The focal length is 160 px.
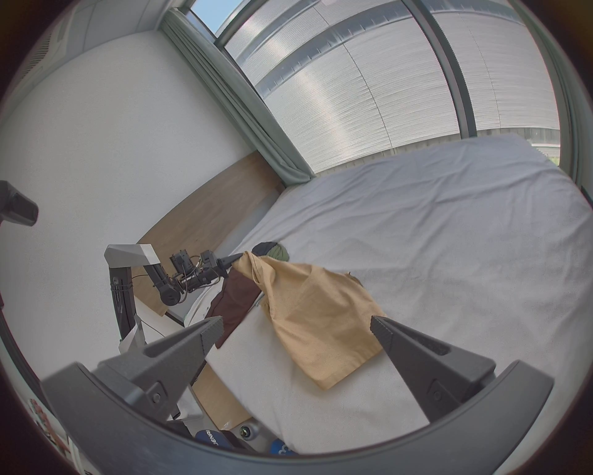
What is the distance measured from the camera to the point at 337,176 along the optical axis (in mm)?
1131

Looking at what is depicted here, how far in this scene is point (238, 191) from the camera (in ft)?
4.013

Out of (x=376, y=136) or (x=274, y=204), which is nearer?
(x=376, y=136)

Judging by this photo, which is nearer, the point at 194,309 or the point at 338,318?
the point at 338,318

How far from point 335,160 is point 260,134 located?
67.7 centimetres

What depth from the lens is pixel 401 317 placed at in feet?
0.951

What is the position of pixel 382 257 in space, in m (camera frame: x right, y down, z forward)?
(0.255, 0.058, 0.434)

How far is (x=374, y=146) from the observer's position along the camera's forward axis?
3.477ft

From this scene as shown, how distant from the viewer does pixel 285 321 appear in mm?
364

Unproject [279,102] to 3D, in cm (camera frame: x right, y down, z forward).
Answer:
(-13.8, -111.0, 107.8)

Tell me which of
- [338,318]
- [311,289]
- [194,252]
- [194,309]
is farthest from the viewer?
[194,252]

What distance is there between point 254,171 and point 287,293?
1.238m

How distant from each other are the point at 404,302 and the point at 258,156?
153.8cm

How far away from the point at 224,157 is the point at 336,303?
1.352 meters

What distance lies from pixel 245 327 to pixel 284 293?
0.245m

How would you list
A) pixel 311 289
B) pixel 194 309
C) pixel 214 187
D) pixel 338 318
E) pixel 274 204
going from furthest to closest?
pixel 274 204
pixel 214 187
pixel 194 309
pixel 311 289
pixel 338 318

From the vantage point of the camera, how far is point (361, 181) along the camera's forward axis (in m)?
0.860

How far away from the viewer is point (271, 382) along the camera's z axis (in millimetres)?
325

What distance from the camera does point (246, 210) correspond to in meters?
1.262

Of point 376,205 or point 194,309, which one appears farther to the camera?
point 194,309

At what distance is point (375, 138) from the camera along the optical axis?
1014 millimetres

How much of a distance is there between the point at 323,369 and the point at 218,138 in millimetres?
1595

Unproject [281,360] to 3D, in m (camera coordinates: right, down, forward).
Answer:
(-0.039, 0.327, 0.364)
